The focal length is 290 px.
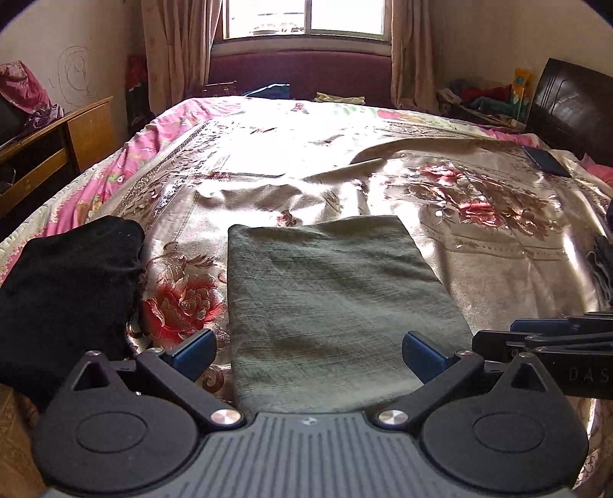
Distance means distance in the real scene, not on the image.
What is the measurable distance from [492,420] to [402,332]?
17.5cm

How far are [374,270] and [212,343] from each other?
18.3cm

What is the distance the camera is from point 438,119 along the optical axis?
101.6 centimetres

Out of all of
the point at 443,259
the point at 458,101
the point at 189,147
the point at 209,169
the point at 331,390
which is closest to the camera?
the point at 331,390

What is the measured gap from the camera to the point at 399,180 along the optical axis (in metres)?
0.50

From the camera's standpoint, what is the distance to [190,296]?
27.2 centimetres

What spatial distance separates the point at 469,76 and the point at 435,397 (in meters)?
2.56

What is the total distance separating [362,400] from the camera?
6.95 inches

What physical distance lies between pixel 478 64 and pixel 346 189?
2.27 m

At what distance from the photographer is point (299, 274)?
259 millimetres

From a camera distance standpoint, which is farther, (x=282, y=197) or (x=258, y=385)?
(x=282, y=197)

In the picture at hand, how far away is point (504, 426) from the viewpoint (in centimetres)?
4.4

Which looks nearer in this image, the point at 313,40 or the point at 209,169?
the point at 209,169

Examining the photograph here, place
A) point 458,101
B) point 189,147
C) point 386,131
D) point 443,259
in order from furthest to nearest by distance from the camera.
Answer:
point 458,101 → point 386,131 → point 189,147 → point 443,259

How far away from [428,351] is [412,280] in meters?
0.16

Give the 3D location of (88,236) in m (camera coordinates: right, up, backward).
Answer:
(-0.262, 0.034, -0.268)

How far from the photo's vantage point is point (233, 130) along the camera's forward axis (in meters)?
0.72

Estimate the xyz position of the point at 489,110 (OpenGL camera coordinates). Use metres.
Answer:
(1.176, 1.001, -1.359)

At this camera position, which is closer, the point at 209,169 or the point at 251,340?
the point at 251,340

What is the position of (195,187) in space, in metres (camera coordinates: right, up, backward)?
(-0.180, 0.127, -0.429)

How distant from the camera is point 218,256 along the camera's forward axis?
0.31 meters

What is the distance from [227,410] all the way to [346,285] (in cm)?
20.5

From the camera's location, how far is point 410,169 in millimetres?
539
